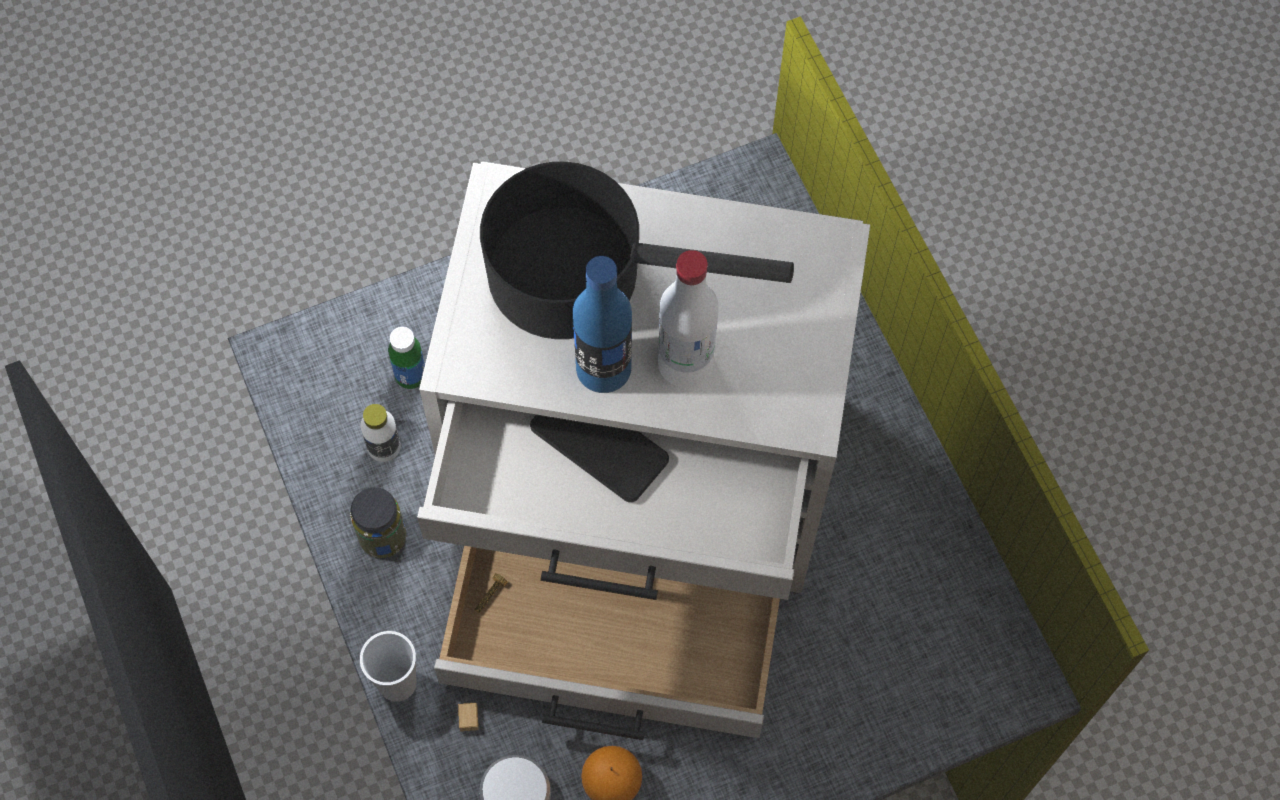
Q1. Can you tell if the bottle near (602, 329) is closer to the camera than pixel (589, 634)? Write 1 for yes and 0 for no.
A1. 1

Q2. Please tell me the depth of the cup near (390, 664) as seen from the camera. (Unit: metres)
A2. 2.49 meters.

Q3. Of pixel (450, 226) and pixel (1089, 592), which sits deeper in the scene?
A3. Pixel (450, 226).

Q4. More than 4 meters between the camera and the block near (468, 717)? Write 1 for yes and 0 for no.
A4. 0

Q5. What's the camera depth reading for the pot near (568, 231)? (Unit: metres)
A5. 2.23 meters.

Q6. Given pixel (985, 104) and pixel (632, 767), return the one closer to the camera.
A6. Pixel (632, 767).

Q7. please estimate depth for pixel (475, 436)
(Unit: metres)
A7. 2.23 meters.

